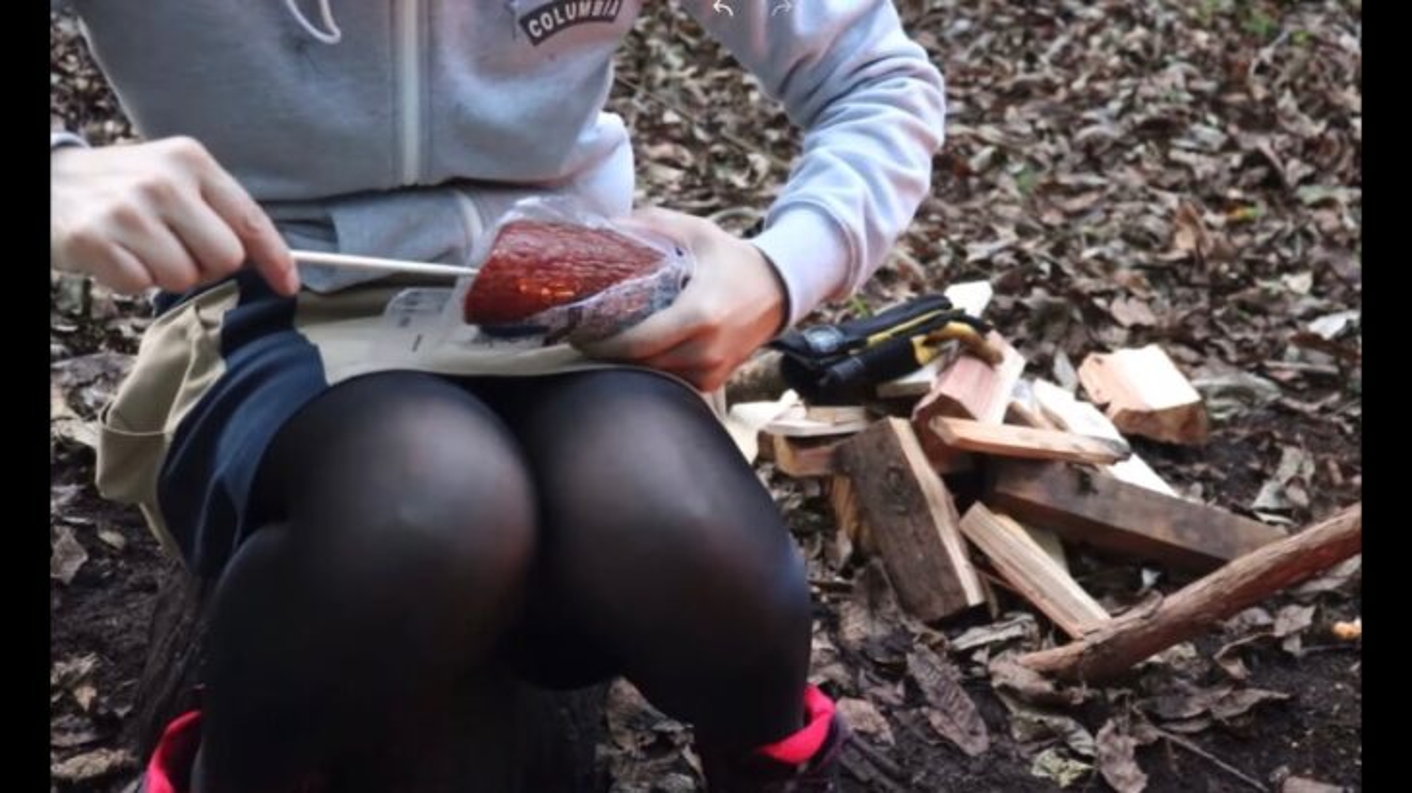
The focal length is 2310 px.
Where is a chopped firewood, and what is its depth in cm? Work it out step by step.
Position in the image: (1206, 600)
Edge pixels: (1035, 670), (1360, 527)
Apparent size = √((1360 - 1035)² + (670 - 527)²) = 355 px
Actual size ≈ 35.1 cm
Depth = focal length · actual size / apparent size = 2310 · 35.1 / 355 = 228.4 cm
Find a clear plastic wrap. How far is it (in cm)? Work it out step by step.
Position in the image: (565, 275)
Edge pixels: (457, 287), (693, 265)
Apparent size = √((693 - 457)² + (287 - 265)²) = 237 px
Actual size ≈ 17.9 cm
Depth = focal length · actual size / apparent size = 2310 · 17.9 / 237 = 174.5 cm
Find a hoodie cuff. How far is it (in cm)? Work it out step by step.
Position in the image: (805, 260)
Edge pixels: (795, 205), (815, 308)
Apparent size = √((815 - 795)² + (308 - 205)²) = 105 px
Actual size ≈ 8.4 cm
Depth = focal length · actual size / apparent size = 2310 · 8.4 / 105 = 184.8 cm
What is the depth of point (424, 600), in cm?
159.7
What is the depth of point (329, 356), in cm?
172.6
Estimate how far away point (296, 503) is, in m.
1.626
